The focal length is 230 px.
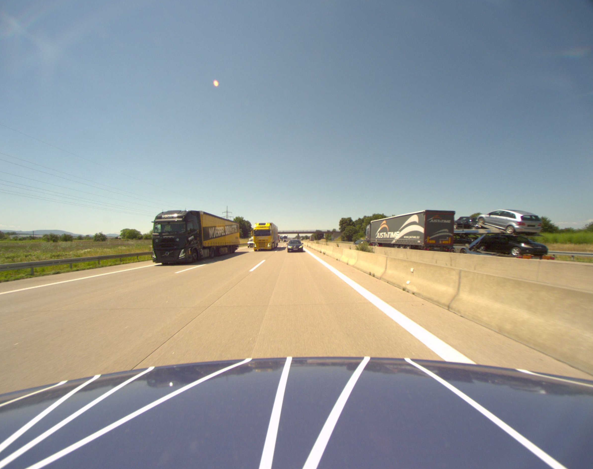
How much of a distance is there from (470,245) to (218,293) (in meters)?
19.4

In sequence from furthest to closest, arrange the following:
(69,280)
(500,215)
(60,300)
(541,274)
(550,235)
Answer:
(500,215)
(550,235)
(69,280)
(60,300)
(541,274)

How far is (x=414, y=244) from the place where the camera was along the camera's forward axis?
859 inches

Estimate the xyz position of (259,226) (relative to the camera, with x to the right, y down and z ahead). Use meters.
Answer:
(-5.15, -1.13, 31.14)

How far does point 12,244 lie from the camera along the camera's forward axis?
45239 mm

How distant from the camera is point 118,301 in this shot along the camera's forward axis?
20.9 ft

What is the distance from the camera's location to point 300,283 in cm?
843

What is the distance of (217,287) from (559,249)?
20.5 m

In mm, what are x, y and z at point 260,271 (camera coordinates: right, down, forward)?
(-1904, 1922, 11721)

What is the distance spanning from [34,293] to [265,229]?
78.3ft

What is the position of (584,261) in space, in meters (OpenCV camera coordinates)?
(17.79, 1.72, 14.80)

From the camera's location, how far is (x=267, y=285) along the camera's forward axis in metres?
8.23

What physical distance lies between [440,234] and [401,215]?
22.1ft

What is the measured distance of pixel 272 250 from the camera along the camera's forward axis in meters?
31.5

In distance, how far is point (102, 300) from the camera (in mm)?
6509

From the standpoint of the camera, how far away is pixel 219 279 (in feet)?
31.4

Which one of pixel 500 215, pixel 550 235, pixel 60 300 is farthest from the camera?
pixel 500 215

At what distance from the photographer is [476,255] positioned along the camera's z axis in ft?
66.7

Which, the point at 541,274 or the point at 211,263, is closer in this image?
the point at 541,274

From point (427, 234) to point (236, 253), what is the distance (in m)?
20.6

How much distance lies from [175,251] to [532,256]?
25.5m

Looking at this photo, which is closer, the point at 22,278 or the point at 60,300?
the point at 60,300

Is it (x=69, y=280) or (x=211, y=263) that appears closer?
(x=69, y=280)
